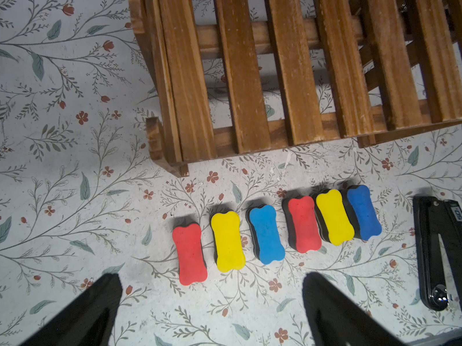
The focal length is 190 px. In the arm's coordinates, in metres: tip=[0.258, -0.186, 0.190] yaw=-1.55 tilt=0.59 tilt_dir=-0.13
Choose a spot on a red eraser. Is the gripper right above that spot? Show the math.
Red eraser: pixel (186, 236)
Spot straight below the gripper: (196, 229)
Offset right in the picture ~ -0.013 m
Offset up in the picture ~ -0.007 m
Picture right, in the arm's axes = (cos(yaw), sin(yaw)) = (cos(-1.55), sin(-1.55)) = (0.021, -1.000)
Picture up, in the arm's axes = (-sin(yaw), cos(yaw)) = (1.000, 0.021)
Move = offset right * picture right + offset up * picture up = -0.013 * (0.021, -1.000) + (-0.007) * (1.000, 0.021) = (-0.007, 0.013) m
New position = tip + move = (0.258, -0.186) + (-0.007, 0.013) = (0.251, -0.173) m
Length of the move = sqrt((-0.007)**2 + 0.013**2) = 0.015 m
Lined up (within 0.02 m)? 0.015 < 0.02, so yes
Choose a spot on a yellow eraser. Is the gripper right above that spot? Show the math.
Yellow eraser: pixel (225, 222)
Spot straight below the gripper: (196, 229)
Offset right in the picture ~ 0.037 m
Offset up in the picture ~ 0.008 m
Picture right, in the arm's axes = (cos(yaw), sin(yaw)) = (cos(-1.55), sin(-1.55)) = (0.021, -1.000)
Picture up, in the arm's axes = (-sin(yaw), cos(yaw)) = (1.000, 0.021)
Move = offset right * picture right + offset up * picture up = 0.037 * (0.021, -1.000) + 0.008 * (1.000, 0.021) = (0.009, -0.037) m
New position = tip + move = (0.258, -0.186) + (0.009, -0.037) = (0.267, -0.223) m
Length of the move = sqrt(0.009**2 + (-0.037)**2) = 0.038 m
Lined up (within 0.02 m)? 0.038 >= 0.02, so no
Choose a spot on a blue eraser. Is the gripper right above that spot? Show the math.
Blue eraser: pixel (261, 216)
Spot straight below the gripper: (196, 229)
Offset right in the picture ~ 0.086 m
Offset up in the picture ~ 0.014 m
Picture right, in the arm's axes = (cos(yaw), sin(yaw)) = (cos(-1.55), sin(-1.55)) = (0.021, -1.000)
Picture up, in the arm's axes = (-sin(yaw), cos(yaw)) = (1.000, 0.021)
Move = offset right * picture right + offset up * picture up = 0.086 * (0.021, -1.000) + 0.014 * (1.000, 0.021) = (0.016, -0.086) m
New position = tip + move = (0.258, -0.186) + (0.016, -0.086) = (0.274, -0.272) m
Length of the move = sqrt(0.016**2 + (-0.086)**2) = 0.087 m
Lined up (within 0.02 m)? 0.087 >= 0.02, so no
